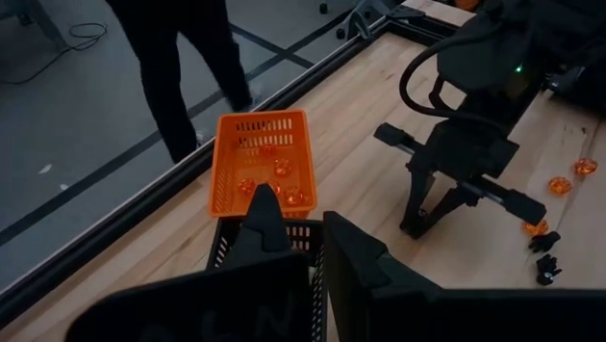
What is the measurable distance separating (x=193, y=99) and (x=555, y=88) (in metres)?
1.76

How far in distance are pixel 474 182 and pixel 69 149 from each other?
6.271 feet

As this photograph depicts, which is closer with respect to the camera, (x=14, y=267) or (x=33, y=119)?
(x=14, y=267)

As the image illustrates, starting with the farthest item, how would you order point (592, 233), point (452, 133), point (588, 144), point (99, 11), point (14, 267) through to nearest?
point (99, 11) > point (14, 267) > point (588, 144) > point (592, 233) > point (452, 133)

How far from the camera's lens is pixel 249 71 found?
6.672 ft

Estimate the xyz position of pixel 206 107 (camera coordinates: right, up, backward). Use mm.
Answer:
(-565, 370, -1824)

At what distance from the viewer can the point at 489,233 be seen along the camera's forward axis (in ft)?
1.19

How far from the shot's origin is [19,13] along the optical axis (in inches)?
88.48

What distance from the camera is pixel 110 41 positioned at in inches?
88.93

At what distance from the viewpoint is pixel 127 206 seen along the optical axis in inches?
14.79

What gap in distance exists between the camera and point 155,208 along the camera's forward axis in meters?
0.39

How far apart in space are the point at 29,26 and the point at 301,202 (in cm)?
314.1

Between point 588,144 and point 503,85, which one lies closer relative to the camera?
point 503,85

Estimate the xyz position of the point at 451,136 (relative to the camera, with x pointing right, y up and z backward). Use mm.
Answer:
(138, 32, -287)

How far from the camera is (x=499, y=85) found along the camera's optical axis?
0.24m

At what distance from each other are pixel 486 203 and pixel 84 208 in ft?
5.20

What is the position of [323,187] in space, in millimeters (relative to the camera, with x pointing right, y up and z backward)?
(27, -22, -409)

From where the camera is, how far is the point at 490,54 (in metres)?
0.24

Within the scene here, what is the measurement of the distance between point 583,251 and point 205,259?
430 mm

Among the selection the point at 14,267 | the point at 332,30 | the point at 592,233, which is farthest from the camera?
the point at 332,30

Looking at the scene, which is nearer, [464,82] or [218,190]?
[464,82]

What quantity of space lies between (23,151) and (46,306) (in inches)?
69.71

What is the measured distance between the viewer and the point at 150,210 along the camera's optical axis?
387mm
